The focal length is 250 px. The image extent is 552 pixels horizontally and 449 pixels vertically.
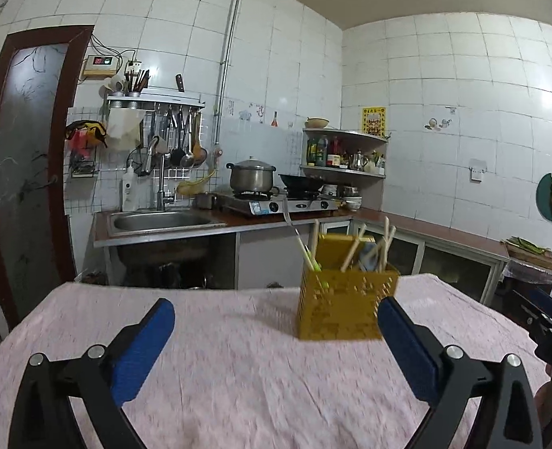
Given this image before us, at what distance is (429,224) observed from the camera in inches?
64.64

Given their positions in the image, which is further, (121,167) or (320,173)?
(320,173)

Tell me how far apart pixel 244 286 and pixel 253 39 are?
1.73 metres

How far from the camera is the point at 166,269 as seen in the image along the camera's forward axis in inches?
38.93

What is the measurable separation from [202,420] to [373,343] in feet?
0.97

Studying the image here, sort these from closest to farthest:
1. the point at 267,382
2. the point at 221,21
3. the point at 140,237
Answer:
the point at 267,382 < the point at 140,237 < the point at 221,21

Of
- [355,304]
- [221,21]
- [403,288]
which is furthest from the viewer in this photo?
[221,21]

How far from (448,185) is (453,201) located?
12.9 cm

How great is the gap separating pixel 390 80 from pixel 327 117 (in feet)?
2.37

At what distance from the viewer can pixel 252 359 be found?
0.32 metres

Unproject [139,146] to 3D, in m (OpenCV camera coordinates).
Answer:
(-0.740, -0.430, 1.158)

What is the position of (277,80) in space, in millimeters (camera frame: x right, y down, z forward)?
(9, -1128, 1712)

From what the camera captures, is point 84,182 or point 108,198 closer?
point 84,182

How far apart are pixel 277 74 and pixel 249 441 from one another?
207.4 centimetres

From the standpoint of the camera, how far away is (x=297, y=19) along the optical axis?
1.67 m

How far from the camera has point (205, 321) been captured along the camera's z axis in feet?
1.31

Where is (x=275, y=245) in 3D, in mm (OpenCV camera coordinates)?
(-3, 115, 1339)

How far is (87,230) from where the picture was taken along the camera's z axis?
110.2cm

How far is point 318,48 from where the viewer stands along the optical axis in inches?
75.17

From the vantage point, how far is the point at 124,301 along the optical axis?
41.6cm

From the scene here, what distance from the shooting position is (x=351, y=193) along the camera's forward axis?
2.10 metres

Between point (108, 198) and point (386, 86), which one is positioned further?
point (386, 86)

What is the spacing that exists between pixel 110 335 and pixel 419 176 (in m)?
2.12
